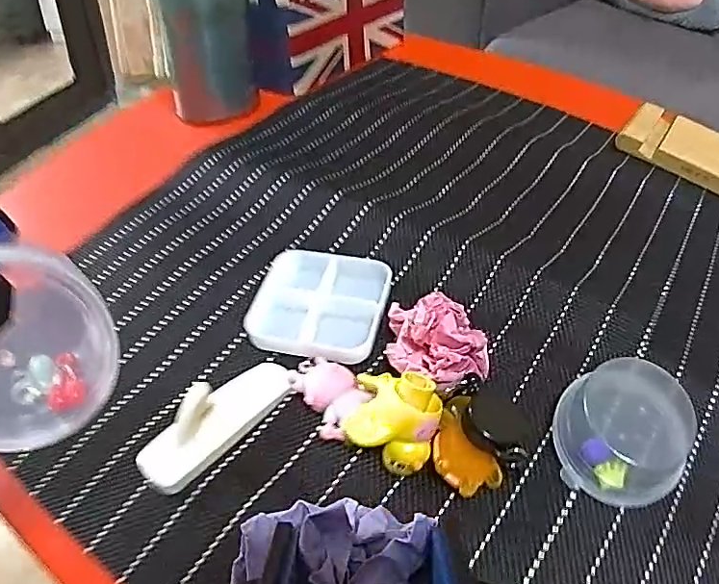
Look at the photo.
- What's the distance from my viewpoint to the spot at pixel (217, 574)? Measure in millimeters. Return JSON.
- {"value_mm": 188}
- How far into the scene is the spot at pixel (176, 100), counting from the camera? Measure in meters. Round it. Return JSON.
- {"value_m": 0.43}
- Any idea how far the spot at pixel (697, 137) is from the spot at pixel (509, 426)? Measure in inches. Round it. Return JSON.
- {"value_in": 13}
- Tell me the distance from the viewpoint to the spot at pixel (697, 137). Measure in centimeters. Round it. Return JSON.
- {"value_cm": 39}
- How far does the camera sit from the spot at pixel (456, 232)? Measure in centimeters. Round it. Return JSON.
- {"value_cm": 31}
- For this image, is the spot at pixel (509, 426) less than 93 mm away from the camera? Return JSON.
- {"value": false}
